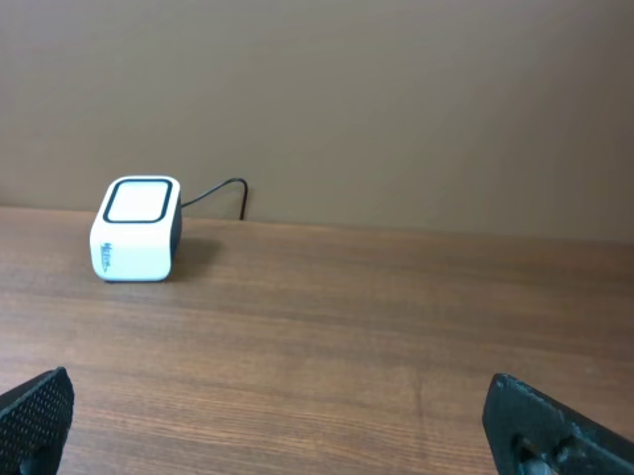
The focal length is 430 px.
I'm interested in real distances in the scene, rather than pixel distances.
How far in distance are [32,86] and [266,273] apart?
0.434 m

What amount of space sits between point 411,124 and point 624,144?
263 mm

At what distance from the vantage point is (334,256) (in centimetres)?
55.0

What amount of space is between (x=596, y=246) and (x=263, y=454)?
54.6 cm

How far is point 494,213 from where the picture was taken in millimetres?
618

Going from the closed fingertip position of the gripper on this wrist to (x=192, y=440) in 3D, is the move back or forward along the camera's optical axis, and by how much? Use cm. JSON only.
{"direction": "forward", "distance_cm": 19.8}

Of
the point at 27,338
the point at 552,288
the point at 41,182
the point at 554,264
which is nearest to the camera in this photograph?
the point at 27,338

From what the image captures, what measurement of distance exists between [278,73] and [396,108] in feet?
0.524

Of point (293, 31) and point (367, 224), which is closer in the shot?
point (293, 31)

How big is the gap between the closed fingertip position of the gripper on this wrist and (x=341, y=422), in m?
0.245

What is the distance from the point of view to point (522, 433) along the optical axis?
0.084m

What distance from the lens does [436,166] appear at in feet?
1.945

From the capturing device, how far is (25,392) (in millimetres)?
74

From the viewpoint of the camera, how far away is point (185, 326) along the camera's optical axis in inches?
15.91

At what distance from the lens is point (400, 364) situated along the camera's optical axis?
1.237 feet

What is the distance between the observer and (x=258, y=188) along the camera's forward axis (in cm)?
62.0

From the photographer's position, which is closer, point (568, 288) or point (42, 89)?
point (568, 288)

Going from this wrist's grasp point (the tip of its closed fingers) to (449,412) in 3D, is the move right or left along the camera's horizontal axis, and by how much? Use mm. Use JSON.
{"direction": "right", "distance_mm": 109}

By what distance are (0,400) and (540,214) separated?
0.657 metres

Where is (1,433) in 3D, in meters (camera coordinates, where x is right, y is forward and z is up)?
(-0.053, 0.067, -0.033)

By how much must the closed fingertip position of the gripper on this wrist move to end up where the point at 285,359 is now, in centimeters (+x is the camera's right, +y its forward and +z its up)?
(-1.9, 27.9, -7.2)

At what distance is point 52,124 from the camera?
0.592 meters

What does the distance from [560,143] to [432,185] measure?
16.2cm

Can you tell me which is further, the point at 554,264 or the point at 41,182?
the point at 41,182

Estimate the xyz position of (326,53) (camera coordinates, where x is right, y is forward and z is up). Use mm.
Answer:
(12, 535, 230)

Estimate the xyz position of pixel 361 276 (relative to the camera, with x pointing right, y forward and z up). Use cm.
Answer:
(5.1, 50.9, -4.6)

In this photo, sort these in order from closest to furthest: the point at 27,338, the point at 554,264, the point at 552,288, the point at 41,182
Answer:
the point at 27,338
the point at 552,288
the point at 554,264
the point at 41,182
